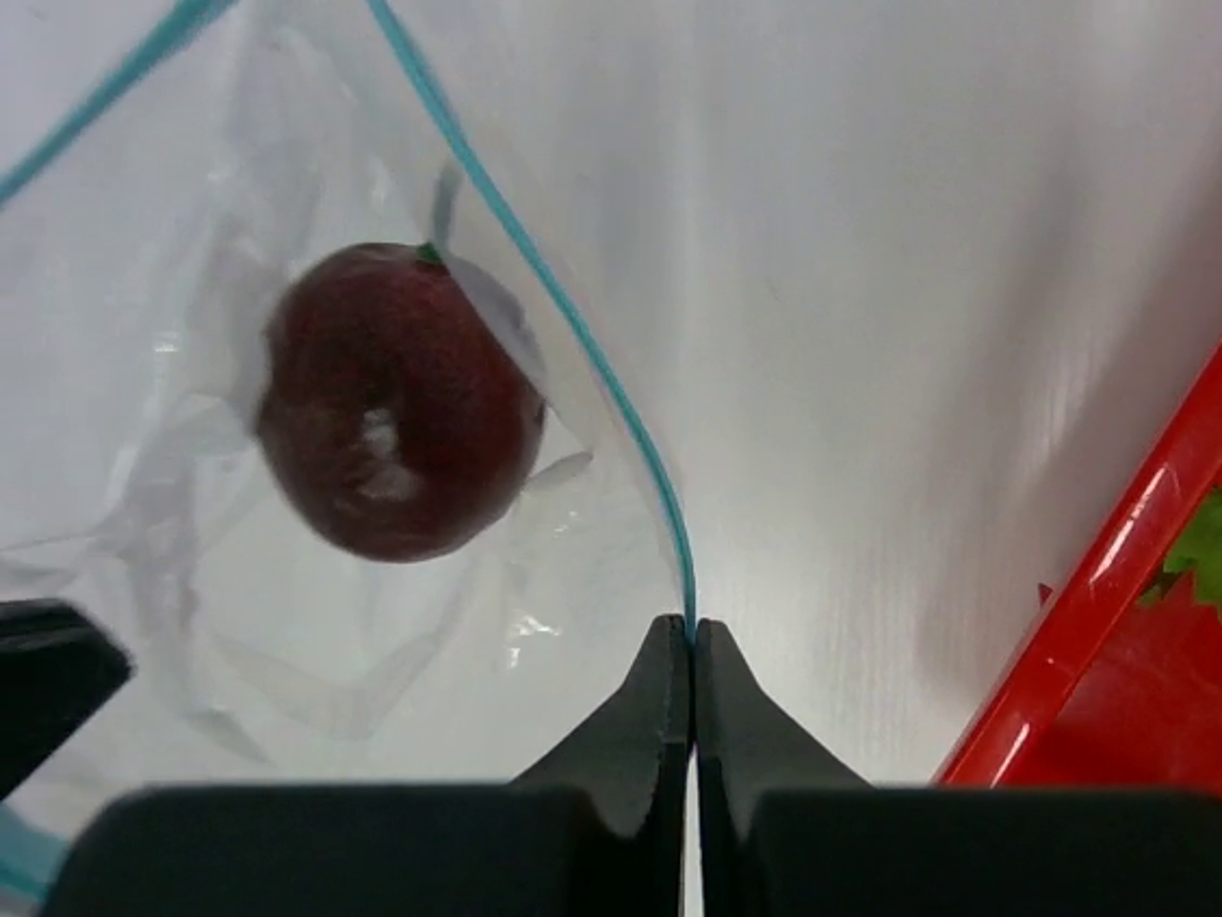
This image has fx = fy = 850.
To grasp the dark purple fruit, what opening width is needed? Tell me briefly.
2.0 inches wide.

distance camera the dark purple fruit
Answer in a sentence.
I'd say 6.2 inches.

